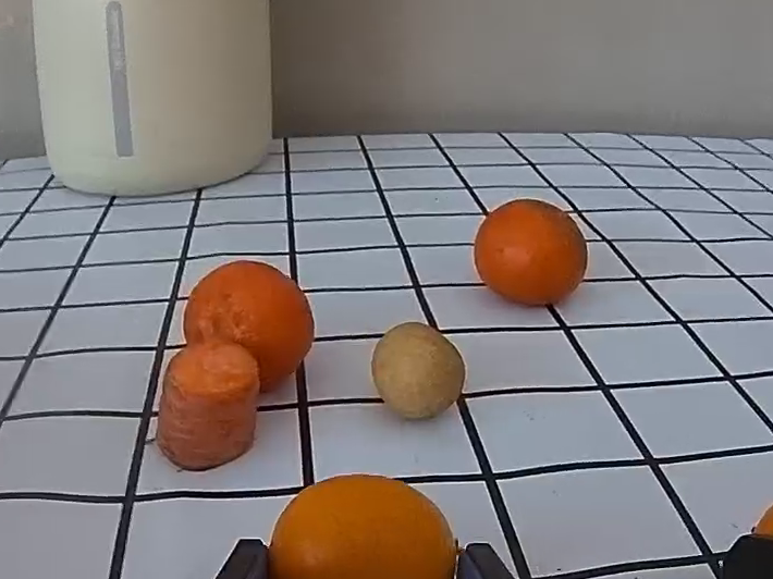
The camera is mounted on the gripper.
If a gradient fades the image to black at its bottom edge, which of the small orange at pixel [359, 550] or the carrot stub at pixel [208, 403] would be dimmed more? the small orange
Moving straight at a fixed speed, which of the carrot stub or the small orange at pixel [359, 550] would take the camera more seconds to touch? the carrot stub
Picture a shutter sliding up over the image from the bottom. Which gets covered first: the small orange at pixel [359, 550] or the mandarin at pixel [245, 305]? the small orange
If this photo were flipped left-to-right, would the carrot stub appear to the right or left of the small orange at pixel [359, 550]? right
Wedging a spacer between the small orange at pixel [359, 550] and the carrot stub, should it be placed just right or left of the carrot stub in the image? right
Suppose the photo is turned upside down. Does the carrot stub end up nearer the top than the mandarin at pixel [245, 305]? yes
